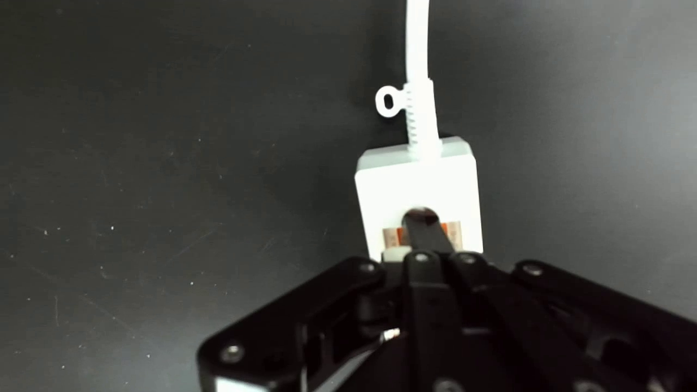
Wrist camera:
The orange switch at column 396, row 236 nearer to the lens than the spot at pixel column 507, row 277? no
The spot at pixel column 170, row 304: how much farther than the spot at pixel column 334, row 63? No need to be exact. ~0.06 m
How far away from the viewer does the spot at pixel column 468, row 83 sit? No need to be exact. ~0.19 m
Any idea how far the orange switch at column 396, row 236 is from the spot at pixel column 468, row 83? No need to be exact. ~0.08 m
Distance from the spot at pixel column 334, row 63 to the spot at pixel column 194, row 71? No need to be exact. ~0.07 m
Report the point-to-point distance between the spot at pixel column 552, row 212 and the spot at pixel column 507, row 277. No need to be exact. ~0.10 m
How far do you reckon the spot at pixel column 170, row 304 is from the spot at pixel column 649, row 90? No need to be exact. ~0.28 m
